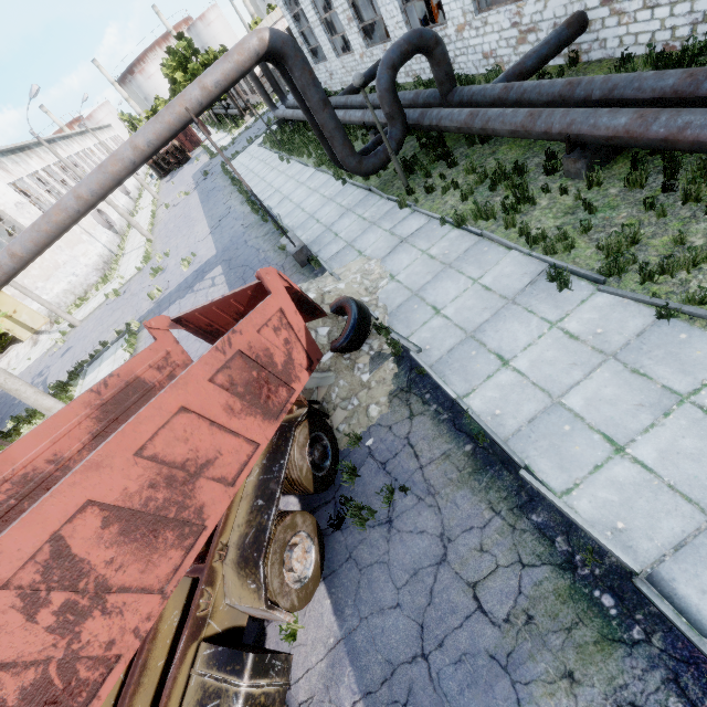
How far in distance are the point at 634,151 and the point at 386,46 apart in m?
16.2

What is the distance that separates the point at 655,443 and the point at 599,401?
0.78 metres

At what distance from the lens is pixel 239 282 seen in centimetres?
1406

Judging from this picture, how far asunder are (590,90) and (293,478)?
31.3 feet

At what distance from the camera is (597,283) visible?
5961 mm

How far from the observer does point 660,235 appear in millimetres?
5891

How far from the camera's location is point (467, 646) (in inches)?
162

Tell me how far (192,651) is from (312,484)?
2401mm

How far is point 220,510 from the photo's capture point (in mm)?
3922

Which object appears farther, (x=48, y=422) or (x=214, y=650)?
(x=48, y=422)

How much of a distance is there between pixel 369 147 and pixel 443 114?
2631mm

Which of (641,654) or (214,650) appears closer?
(641,654)

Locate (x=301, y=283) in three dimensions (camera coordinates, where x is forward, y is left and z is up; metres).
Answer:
(11.36, 1.69, 2.25)

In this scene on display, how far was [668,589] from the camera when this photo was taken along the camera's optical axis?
3537 millimetres

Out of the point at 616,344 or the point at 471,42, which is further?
the point at 471,42

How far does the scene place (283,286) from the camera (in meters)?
5.85

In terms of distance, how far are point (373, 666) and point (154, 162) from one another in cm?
6275

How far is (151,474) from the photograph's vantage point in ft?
11.1

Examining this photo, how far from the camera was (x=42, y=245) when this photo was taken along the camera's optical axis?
8.98 meters

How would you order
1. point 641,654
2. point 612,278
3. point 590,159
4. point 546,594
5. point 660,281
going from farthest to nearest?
point 590,159 > point 612,278 > point 660,281 > point 546,594 > point 641,654

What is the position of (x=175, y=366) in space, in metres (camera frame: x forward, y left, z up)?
(7.17, 3.62, -0.26)

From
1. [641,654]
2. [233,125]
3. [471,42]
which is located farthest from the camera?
[233,125]

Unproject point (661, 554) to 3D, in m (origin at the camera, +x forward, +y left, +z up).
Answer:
(3.75, -3.26, -2.12)
